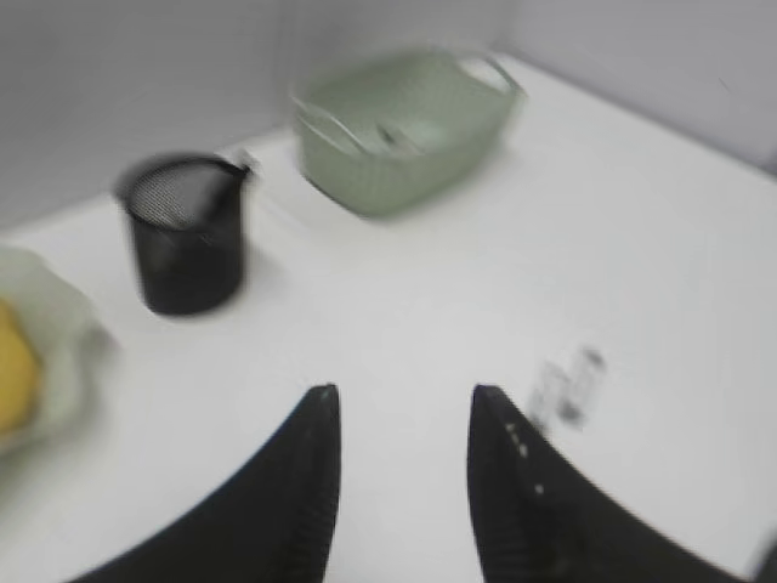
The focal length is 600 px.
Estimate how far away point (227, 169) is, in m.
0.399
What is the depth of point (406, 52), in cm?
65.6
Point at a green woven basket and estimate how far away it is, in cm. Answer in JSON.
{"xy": [397, 126], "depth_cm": 65.8}
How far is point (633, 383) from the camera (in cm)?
43.1
